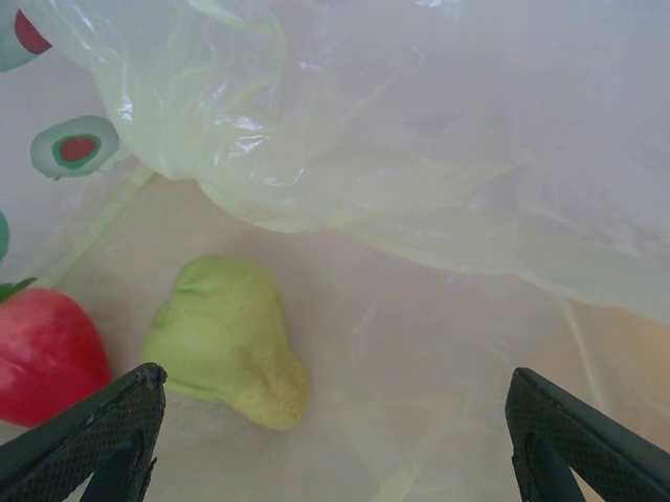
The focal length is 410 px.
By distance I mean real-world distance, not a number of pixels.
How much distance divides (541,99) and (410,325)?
0.651 ft

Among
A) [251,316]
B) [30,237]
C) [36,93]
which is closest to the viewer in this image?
[251,316]

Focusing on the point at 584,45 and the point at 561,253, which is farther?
the point at 584,45

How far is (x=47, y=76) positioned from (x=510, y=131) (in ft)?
1.113

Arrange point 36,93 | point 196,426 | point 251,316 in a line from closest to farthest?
1. point 251,316
2. point 196,426
3. point 36,93

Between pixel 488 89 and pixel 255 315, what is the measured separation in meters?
0.240

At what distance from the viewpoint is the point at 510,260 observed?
0.256 m

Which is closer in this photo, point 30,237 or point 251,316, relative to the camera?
point 251,316

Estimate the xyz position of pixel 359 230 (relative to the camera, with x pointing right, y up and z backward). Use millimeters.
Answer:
(17, 11, -262)

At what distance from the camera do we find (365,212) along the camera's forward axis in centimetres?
26.4

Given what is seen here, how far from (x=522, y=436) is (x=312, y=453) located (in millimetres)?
150

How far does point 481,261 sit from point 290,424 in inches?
5.78

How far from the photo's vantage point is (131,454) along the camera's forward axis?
82 mm

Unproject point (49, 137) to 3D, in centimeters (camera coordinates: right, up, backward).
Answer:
(-19.4, 7.6, -28.1)

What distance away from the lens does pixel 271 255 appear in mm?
253

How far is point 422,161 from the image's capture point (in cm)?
27.8

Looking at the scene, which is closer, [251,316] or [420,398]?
[251,316]

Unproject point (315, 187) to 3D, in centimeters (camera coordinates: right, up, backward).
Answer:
(-1.1, 3.8, -26.0)

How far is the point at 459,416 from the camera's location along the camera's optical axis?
8.70 inches

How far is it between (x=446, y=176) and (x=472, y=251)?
54 millimetres

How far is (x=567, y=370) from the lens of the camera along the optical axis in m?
0.228

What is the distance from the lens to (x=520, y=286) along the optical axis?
25.0 cm

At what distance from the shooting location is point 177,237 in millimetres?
255
